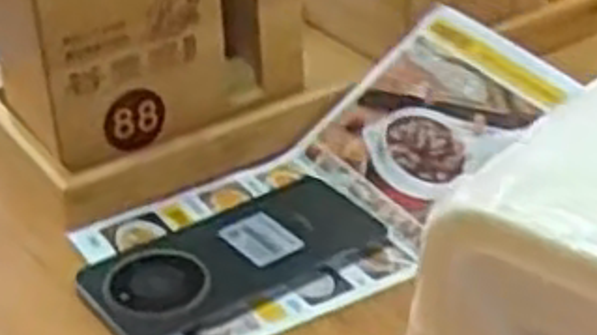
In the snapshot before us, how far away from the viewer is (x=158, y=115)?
68.2cm

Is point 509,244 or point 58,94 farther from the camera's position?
point 58,94

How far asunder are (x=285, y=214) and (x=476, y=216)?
238 mm

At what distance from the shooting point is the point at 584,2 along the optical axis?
0.83m

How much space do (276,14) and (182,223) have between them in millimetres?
143

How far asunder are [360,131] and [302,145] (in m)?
0.04

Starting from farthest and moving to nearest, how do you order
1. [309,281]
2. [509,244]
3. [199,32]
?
[199,32], [309,281], [509,244]

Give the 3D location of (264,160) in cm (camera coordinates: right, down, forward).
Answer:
(-2.1, -0.5, 70.8)

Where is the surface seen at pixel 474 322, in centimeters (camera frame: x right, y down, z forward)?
(6.7, 6.0, 45.0)

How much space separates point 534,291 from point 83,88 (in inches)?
12.50

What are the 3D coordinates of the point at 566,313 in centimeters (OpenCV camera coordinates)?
(9.5, 5.2, 41.9)

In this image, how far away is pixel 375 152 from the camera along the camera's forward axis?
691 mm

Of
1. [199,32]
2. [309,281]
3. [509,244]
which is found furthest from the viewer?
[199,32]

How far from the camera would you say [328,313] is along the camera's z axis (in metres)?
0.59

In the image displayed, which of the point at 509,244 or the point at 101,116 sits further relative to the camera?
the point at 101,116

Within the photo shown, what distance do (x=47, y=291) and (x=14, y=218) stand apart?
0.271 feet

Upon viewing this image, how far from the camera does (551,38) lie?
835mm

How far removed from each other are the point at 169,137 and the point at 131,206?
0.171ft

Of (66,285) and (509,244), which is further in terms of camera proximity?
(66,285)

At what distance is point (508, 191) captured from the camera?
1.407ft

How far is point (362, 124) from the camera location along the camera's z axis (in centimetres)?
70.3

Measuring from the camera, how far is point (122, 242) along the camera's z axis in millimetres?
641

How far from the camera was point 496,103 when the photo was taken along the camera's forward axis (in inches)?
26.18
